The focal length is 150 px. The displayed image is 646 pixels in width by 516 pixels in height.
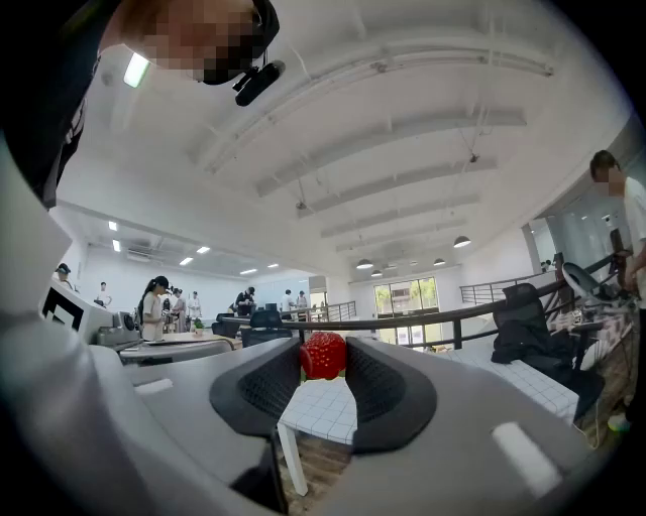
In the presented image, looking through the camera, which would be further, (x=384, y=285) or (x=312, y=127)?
(x=384, y=285)

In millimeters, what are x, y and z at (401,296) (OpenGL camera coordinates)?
(3565, -1667, -6449)

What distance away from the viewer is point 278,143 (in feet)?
6.747

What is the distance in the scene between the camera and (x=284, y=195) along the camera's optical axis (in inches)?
132.22

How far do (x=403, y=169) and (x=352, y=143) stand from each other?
4.807ft

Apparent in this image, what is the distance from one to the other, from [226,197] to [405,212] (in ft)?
15.822

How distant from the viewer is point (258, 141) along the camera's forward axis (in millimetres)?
1944

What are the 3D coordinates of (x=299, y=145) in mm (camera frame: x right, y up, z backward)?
(-405, 1923, -2169)

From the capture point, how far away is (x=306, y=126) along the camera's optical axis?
1.840 metres

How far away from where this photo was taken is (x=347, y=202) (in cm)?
373.3

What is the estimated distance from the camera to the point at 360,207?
424.6 cm

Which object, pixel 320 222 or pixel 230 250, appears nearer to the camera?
pixel 230 250

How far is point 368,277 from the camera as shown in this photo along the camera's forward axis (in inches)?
279.66

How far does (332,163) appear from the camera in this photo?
2491mm

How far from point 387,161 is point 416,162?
699mm

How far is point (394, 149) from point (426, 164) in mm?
997

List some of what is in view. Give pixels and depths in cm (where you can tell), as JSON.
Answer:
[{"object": "grid-cloth table", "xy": [325, 412]}, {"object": "strawberry", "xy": [323, 356], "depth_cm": 9.5}]

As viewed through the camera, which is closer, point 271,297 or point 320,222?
point 320,222
